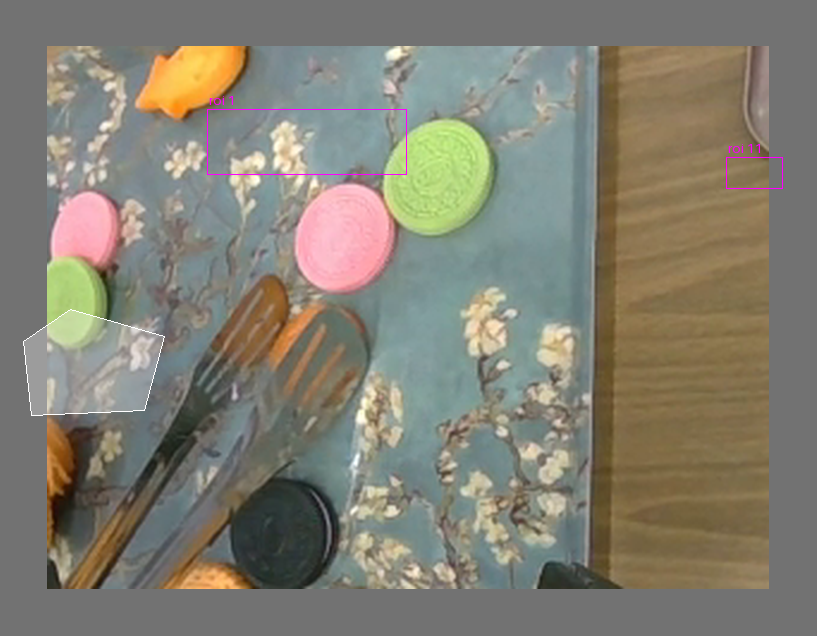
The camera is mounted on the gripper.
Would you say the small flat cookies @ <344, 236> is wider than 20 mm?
yes
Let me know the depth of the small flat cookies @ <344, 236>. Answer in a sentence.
The camera is 381 mm from the small flat cookies @ <344, 236>.
